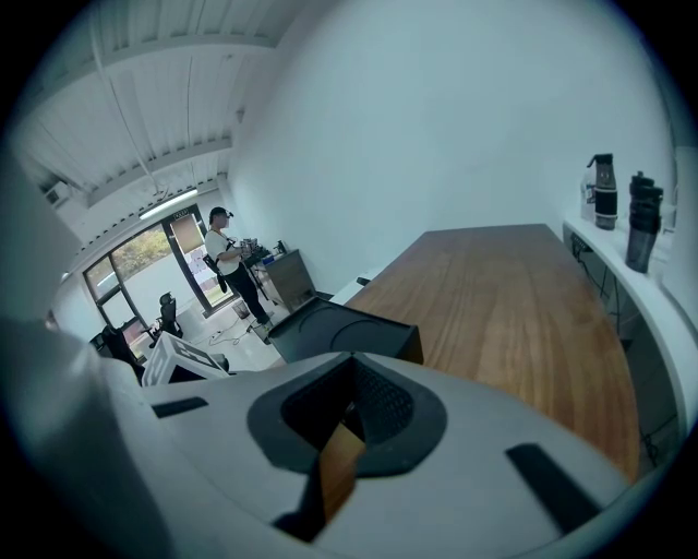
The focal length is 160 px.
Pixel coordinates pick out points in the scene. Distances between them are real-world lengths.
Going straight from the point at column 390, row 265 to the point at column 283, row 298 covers 1670 millimetres.
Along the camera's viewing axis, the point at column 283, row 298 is 1904 millimetres out.
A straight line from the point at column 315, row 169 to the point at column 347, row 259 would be 773 millimetres long.
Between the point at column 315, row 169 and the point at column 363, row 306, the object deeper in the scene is the point at column 315, row 169.
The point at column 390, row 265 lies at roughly 589 millimetres from the camera.
